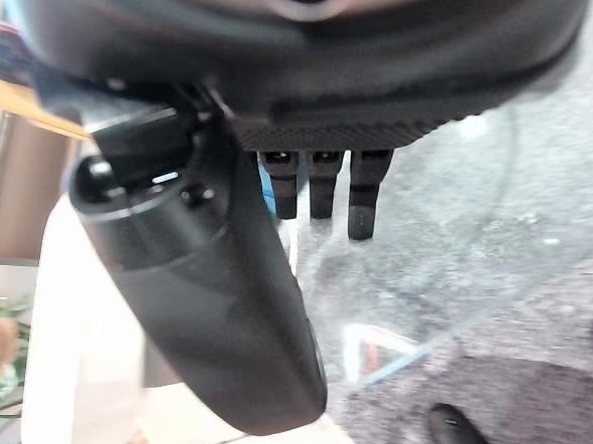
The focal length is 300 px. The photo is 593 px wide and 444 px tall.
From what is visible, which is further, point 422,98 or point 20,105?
point 20,105

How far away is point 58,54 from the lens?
0.048 meters

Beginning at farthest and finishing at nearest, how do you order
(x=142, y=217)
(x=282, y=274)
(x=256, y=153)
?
1. (x=256, y=153)
2. (x=282, y=274)
3. (x=142, y=217)

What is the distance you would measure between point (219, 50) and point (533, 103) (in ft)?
1.870

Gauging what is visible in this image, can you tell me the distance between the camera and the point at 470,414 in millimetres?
441

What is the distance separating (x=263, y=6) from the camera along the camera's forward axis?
44 millimetres

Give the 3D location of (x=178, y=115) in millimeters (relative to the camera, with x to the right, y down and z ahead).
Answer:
(-20, -18, 53)

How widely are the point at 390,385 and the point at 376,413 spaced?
6.0 cm

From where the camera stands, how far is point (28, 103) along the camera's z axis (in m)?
0.446

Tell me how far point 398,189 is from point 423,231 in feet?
0.313

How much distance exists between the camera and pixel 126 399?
0.323 metres

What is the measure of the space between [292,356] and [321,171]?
0.091 meters

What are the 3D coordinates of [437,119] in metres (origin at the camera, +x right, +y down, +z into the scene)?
(0.031, -0.023, 0.068)

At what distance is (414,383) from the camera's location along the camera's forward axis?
1.627 ft

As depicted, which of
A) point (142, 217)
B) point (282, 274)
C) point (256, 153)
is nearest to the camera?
point (142, 217)

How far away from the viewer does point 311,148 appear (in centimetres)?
9.5

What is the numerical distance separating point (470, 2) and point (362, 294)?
1.911ft

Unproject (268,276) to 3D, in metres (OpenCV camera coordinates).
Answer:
(-0.006, 0.012, 0.067)

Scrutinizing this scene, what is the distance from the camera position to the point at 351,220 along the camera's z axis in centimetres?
16.4

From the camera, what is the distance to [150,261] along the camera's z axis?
5.4 centimetres

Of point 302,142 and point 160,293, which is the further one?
point 302,142

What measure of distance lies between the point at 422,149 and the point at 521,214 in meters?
0.194

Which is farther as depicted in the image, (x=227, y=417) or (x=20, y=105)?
(x=20, y=105)
